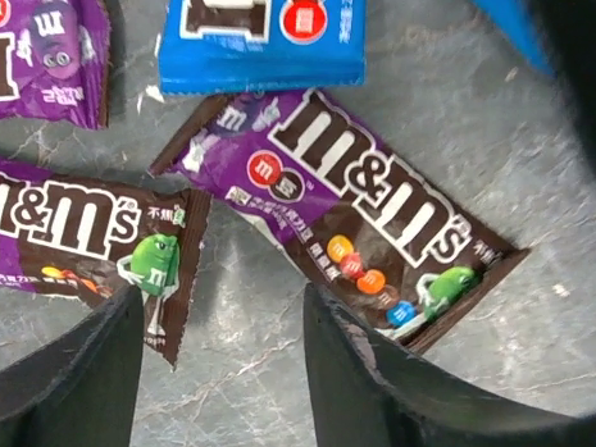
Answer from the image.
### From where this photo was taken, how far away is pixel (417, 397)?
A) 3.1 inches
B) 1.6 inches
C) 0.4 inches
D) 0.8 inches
A

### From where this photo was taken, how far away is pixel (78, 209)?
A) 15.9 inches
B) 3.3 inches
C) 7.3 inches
C

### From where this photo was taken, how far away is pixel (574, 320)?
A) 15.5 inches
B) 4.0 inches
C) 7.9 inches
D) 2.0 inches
C

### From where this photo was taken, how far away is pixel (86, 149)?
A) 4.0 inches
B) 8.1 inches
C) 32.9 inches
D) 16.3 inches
B

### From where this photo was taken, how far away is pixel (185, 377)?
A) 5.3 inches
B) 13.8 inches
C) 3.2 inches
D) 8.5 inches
D

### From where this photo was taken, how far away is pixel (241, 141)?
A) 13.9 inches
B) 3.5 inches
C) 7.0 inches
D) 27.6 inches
C

